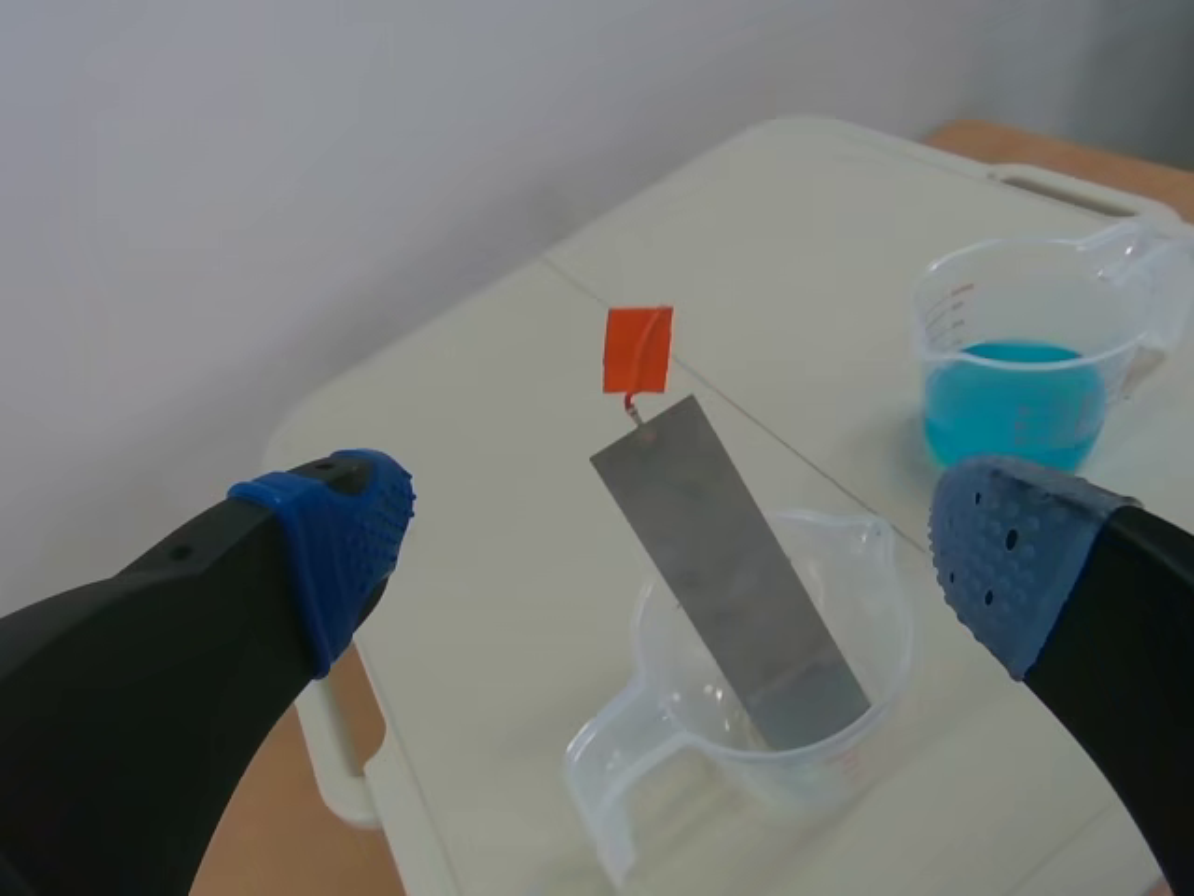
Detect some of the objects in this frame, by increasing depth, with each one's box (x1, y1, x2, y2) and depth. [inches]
1. clear plastic measuring cup: [565, 511, 912, 885], 10.3 in
2. gray metal plate: [591, 396, 869, 750], 10.6 in
3. blue liquid: [925, 342, 1106, 470], 12.0 in
4. clear plastic measuring cup: [914, 220, 1194, 470], 14.3 in

